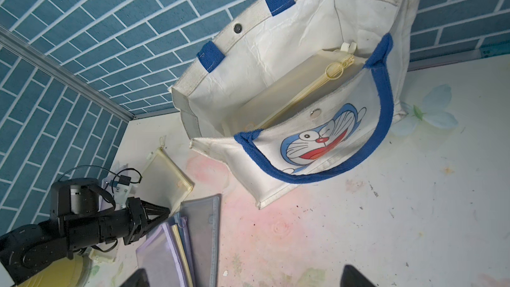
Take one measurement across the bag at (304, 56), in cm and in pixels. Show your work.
True size ≈ 27.6 cm
Edge pixels: (256, 1), (380, 142)
Size in pixels = sqrt((380 - 256)^2 + (142 - 1)^2) = 188 px
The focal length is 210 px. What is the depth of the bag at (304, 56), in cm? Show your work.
Distance = focal length * true size / size in pixels = 210 * 27.6 / 188 = 30.8 cm
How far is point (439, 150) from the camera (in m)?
0.35
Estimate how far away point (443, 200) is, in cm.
32.0
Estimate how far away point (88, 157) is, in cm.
76.7
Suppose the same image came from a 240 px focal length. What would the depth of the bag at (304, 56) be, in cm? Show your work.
Distance = focal length * true size / size in pixels = 240 * 27.6 / 188 = 35.2 cm
